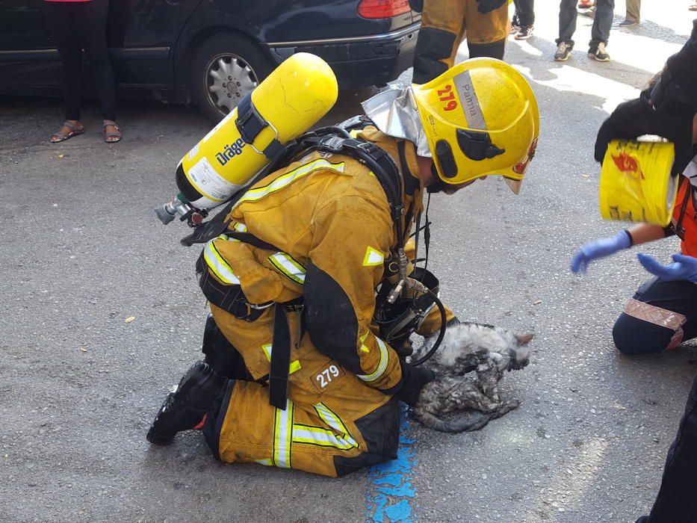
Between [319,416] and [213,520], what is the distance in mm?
501

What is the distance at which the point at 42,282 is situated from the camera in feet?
12.4

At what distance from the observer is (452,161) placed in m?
2.26

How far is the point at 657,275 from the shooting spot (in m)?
2.21

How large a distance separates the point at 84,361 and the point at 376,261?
1.70 m

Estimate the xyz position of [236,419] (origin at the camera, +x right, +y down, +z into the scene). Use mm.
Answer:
(-407, 574, 2529)

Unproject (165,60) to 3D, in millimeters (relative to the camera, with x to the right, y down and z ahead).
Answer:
(-1415, -1556, 5379)

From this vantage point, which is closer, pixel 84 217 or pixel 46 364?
pixel 46 364

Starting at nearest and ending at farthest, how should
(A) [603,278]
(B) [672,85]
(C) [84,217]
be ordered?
1. (B) [672,85]
2. (A) [603,278]
3. (C) [84,217]

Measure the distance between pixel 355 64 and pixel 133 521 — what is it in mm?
3662

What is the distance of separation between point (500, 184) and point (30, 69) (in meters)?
3.85

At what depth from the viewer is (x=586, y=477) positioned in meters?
2.51

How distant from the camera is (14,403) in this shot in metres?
2.95

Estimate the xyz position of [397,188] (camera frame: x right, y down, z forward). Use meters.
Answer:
(0.16, -0.24, 2.26)

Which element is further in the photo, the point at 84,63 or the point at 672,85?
the point at 84,63

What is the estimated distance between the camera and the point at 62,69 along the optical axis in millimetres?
5453

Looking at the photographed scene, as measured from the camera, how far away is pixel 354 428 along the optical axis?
2.50 meters

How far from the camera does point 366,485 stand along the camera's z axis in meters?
2.50

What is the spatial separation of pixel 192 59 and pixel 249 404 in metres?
3.62

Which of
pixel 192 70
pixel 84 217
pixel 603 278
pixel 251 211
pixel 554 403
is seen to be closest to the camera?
pixel 251 211

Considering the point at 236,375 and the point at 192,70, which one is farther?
the point at 192,70

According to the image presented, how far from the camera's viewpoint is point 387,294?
104 inches

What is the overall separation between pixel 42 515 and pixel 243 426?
75cm
